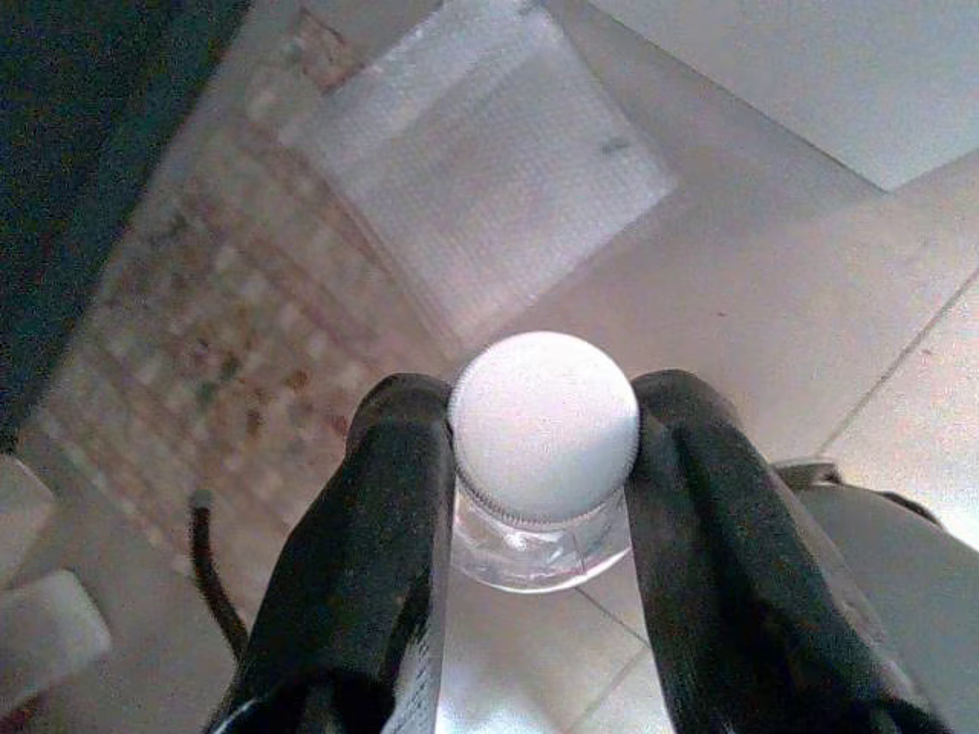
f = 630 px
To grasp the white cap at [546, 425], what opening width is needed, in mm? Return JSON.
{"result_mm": 26}
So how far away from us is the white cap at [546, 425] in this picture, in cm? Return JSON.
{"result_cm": 8.7}
